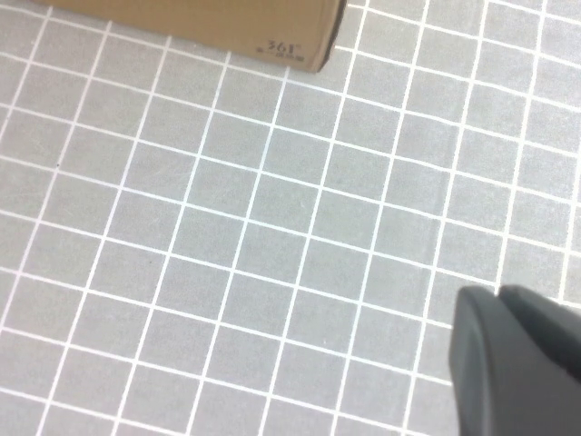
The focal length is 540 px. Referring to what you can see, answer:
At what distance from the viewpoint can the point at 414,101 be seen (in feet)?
1.44

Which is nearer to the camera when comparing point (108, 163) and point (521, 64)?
point (108, 163)

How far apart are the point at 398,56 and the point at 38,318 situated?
339 mm

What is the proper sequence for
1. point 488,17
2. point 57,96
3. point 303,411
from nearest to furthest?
1. point 303,411
2. point 57,96
3. point 488,17

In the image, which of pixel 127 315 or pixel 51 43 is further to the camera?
pixel 51 43

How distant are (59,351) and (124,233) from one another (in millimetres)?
92

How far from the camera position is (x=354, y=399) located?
0.39m

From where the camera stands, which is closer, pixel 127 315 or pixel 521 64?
pixel 127 315

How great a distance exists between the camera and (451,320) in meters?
0.40

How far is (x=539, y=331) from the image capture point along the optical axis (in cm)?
9.6

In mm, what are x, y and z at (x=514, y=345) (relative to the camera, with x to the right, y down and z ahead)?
(38, 20, 91)

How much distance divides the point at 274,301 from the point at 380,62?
211mm

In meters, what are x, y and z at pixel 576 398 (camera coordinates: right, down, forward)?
(0.041, 0.024, 0.077)

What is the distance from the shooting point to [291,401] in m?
0.38

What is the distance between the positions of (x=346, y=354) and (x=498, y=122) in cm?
22.2

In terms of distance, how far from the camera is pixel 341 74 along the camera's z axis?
44.0cm

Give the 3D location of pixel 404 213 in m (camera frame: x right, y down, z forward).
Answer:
(0.093, -0.009, 0.419)

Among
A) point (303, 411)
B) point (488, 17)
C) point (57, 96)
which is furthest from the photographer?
point (488, 17)

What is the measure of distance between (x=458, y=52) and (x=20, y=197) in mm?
360

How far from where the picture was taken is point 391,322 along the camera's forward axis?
40.0cm

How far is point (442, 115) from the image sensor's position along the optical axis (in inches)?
17.25

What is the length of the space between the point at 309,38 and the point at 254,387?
0.25 meters

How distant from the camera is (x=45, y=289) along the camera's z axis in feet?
1.28
